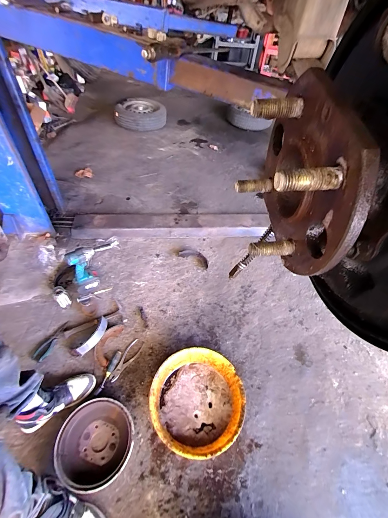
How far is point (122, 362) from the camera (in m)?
1.05
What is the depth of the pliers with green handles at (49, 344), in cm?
108.7
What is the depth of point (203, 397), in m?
0.88
